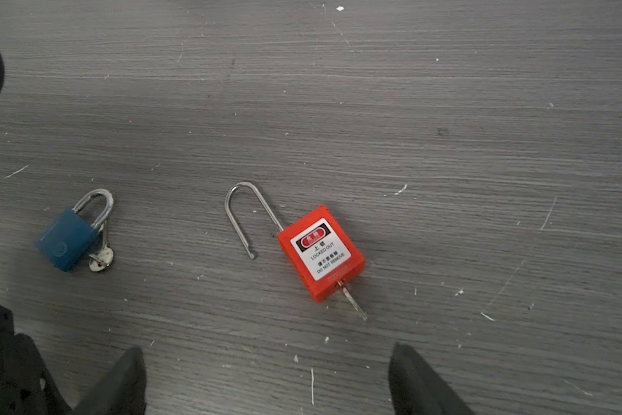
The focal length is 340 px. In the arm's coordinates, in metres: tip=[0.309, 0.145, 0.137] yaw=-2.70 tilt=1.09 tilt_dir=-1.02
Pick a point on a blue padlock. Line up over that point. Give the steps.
Blue padlock: pixel (69, 240)
Spot straight below the gripper: (311, 393)
Gap right in the picture ~ -0.177 m
Gap up in the picture ~ 0.095 m
Picture right, in the arm's axes = (cos(yaw), sin(yaw)) = (cos(-2.70), sin(-2.70)) = (-0.904, -0.427)
Picture up, in the arm's axes = (-sin(yaw), cos(yaw)) = (0.427, -0.904)
Move = gap right * picture right + gap up * picture up = -0.177 * (-0.904, -0.427) + 0.095 * (0.427, -0.904) = (0.201, -0.010) m
New position = tip + move = (0.309, 0.145) + (0.201, -0.010) = (0.510, 0.135) m
Length of the move = sqrt(0.201**2 + (-0.010)**2) = 0.201 m
Lined up to begin with (within 0.02 m)? 0.201 >= 0.02, so no
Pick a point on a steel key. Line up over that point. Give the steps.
Steel key: pixel (353, 303)
Spot straight below the gripper: (311, 393)
Gap right in the picture ~ 0.030 m
Gap up in the picture ~ 0.044 m
Picture right, in the arm's axes = (cos(yaw), sin(yaw)) = (cos(-2.70), sin(-2.70)) = (-0.904, -0.427)
Picture up, in the arm's axes = (-sin(yaw), cos(yaw)) = (0.427, -0.904)
Move = gap right * picture right + gap up * picture up = 0.030 * (-0.904, -0.427) + 0.044 * (0.427, -0.904) = (-0.008, -0.053) m
New position = tip + move = (0.309, 0.145) + (-0.008, -0.053) = (0.301, 0.092) m
Length of the move = sqrt((-0.008)**2 + (-0.053)**2) = 0.054 m
Lined up to begin with (within 0.02 m)? 0.054 >= 0.02, so no
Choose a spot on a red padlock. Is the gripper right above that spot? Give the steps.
Red padlock: pixel (321, 258)
Spot straight below the gripper: (311, 393)
Gap right in the picture ~ 0.012 m
Gap up in the picture ~ 0.066 m
Picture right, in the arm's axes = (cos(yaw), sin(yaw)) = (cos(-2.70), sin(-2.70)) = (-0.904, -0.427)
Picture up, in the arm's axes = (-sin(yaw), cos(yaw)) = (0.427, -0.904)
Move = gap right * picture right + gap up * picture up = 0.012 * (-0.904, -0.427) + 0.066 * (0.427, -0.904) = (0.017, -0.065) m
New position = tip + move = (0.309, 0.145) + (0.017, -0.065) = (0.326, 0.080) m
Length of the move = sqrt(0.017**2 + (-0.065)**2) = 0.067 m
Lined up (within 0.02 m)? 0.067 >= 0.02, so no
